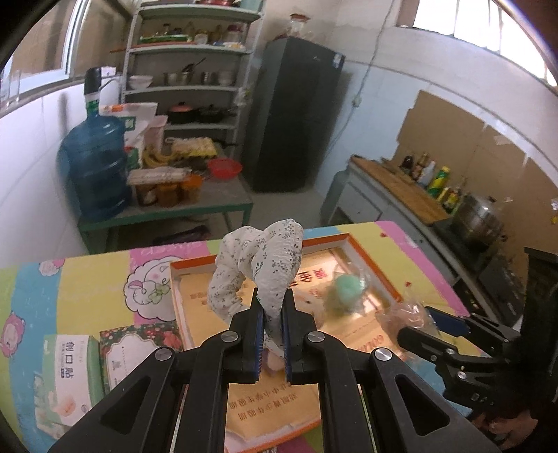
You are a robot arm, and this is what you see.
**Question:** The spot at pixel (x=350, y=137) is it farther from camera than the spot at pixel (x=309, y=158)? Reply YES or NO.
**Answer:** NO

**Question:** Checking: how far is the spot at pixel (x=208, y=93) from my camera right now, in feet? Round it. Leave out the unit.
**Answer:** 5

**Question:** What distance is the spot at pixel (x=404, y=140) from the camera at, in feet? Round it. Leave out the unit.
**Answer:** 4

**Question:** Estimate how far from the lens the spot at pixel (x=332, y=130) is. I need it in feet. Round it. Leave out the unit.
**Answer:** 6

